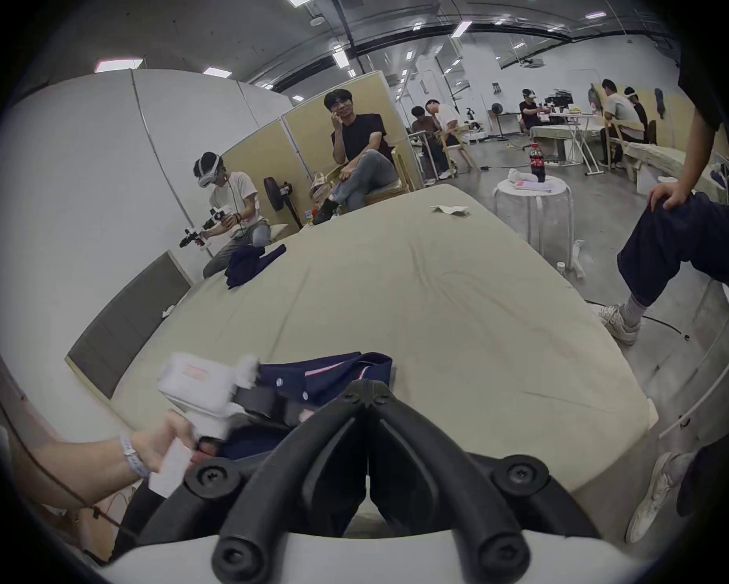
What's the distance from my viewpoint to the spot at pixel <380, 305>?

43.4 centimeters

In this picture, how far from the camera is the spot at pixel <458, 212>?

65.0 centimeters

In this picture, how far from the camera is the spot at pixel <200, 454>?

16.5 centimeters

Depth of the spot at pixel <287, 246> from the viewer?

106.9 centimeters

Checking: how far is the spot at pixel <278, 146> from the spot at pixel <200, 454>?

233.0 centimeters

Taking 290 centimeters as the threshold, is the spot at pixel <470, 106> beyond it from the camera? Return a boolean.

True

